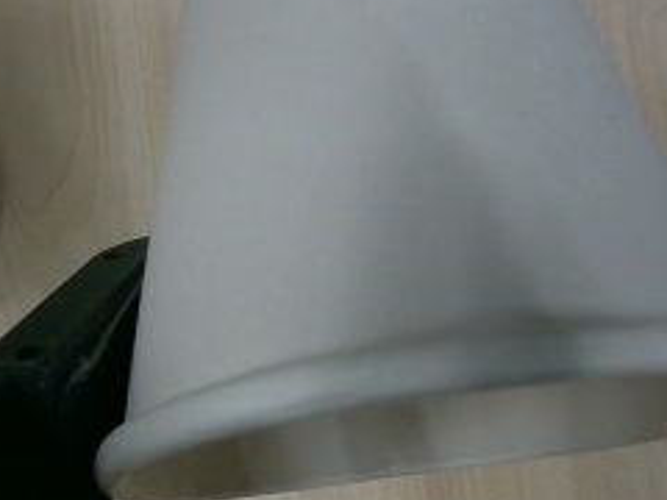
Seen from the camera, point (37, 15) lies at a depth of 18.7 centimeters.
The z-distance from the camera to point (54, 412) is 6.5 centimeters.
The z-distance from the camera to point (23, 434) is 6.6 centimeters.
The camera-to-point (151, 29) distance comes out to 18.3 centimeters.
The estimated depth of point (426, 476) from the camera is 17.6 centimeters.
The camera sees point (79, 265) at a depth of 18.9 centimeters.
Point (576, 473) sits 17.1 centimeters from the camera.
